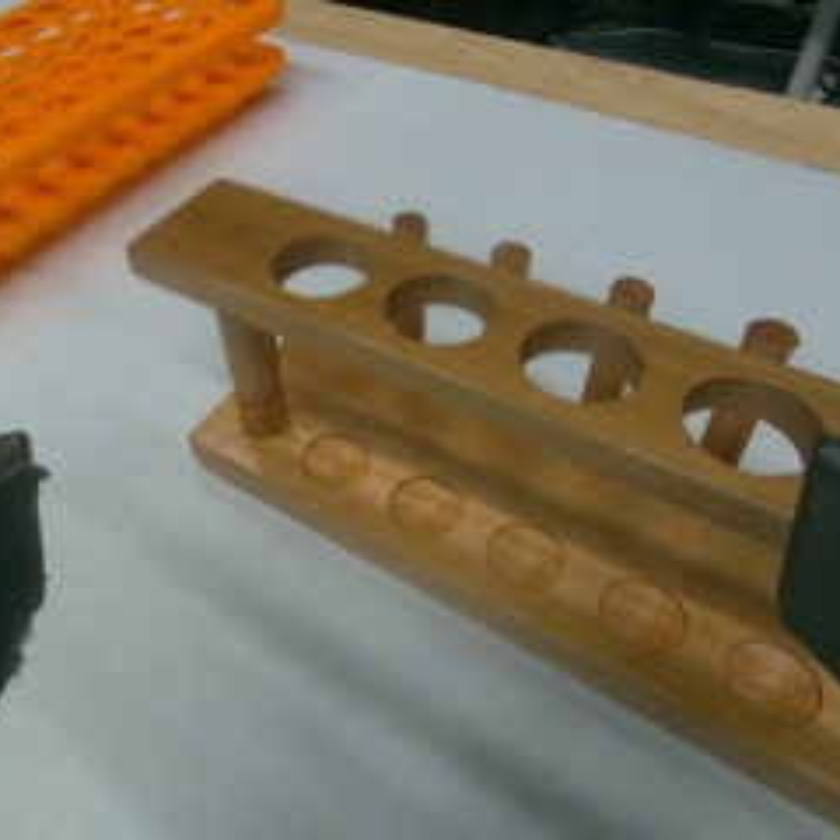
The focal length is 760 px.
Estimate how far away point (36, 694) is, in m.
0.198
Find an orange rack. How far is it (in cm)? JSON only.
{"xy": [5, 127], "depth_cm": 31.1}
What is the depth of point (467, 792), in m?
0.174
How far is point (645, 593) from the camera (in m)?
0.186
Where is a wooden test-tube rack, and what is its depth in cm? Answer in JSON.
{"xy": [572, 512], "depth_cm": 20.2}
